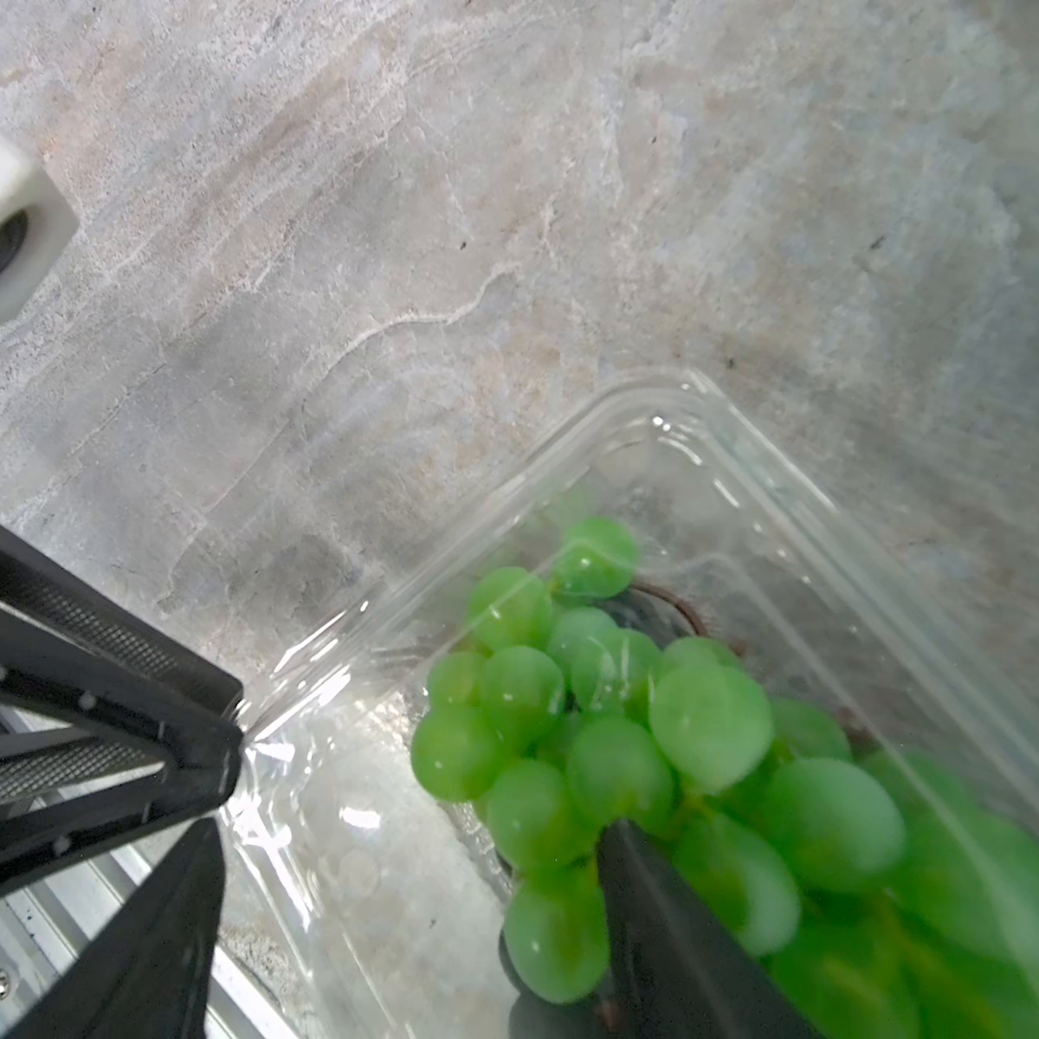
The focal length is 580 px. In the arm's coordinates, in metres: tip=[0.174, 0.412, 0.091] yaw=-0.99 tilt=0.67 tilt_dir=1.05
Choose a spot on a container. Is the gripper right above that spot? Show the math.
Container: at (372, 863)
Going straight down, the gripper lands at: (475, 807)
Offset right in the image ≈ -0.050 m
Offset up in the image ≈ -0.039 m
Image right, in the arm's axes = (cos(yaw), sin(yaw)) = (cos(-0.99), sin(-0.99)) = (0.549, -0.836)
Image up, in the arm's axes = (-sin(yaw), cos(yaw)) = (0.836, 0.549)
Move = offset right * image right + offset up * image up = -0.050 * (0.549, -0.836) + (-0.039) * (0.836, 0.549) = (-0.060, 0.020) m
Target = tip + move = (0.174, 0.412) + (-0.060, 0.020) = (0.114, 0.432) m
Length of the move = sqrt((-0.060)^2 + 0.020^2) = 0.063 m
Lined up (within 0.02 m)? 0.063 >= 0.02, so no
